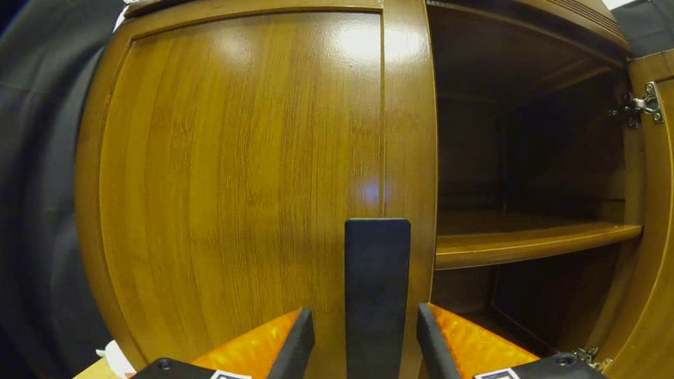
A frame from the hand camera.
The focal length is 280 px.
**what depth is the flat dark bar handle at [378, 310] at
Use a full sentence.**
Along the camera's viewing axis, the flat dark bar handle at [378, 310] is 130 millimetres out.

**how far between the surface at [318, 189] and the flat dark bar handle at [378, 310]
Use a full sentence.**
Measured point to point, the surface at [318, 189] and the flat dark bar handle at [378, 310] are 85 millimetres apart.

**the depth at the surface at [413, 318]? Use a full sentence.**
The surface at [413, 318] has a depth from the camera of 151 millimetres.

